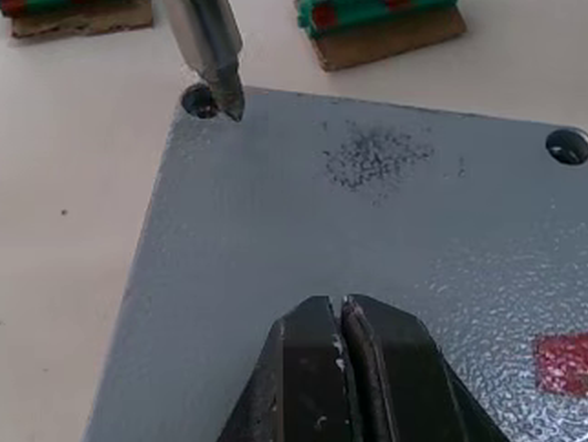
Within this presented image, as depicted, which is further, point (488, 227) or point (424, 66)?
point (424, 66)

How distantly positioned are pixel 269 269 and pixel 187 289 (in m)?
0.013

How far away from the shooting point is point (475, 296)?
10.7 centimetres

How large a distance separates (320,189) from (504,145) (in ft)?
0.105

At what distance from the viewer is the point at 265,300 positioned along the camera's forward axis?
0.105 meters

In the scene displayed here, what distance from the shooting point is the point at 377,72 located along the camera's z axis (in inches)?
7.90

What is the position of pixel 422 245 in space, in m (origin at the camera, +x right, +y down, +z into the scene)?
(0.020, 0.004, 0.111)

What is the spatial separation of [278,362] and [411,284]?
3.8 centimetres

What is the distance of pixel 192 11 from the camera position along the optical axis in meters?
0.092

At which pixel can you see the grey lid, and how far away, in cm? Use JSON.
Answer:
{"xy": [417, 238], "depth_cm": 11.1}

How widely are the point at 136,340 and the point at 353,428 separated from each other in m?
0.045

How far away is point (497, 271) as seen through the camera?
0.109 m

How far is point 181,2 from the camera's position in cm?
9.1

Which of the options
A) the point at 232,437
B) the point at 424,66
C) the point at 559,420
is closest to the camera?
the point at 232,437

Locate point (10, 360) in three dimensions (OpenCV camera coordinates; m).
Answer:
(-0.063, 0.031, 0.156)

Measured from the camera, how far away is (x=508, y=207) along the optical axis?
11.5 centimetres

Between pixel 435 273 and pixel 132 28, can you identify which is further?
pixel 132 28

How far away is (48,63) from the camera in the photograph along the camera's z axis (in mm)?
204
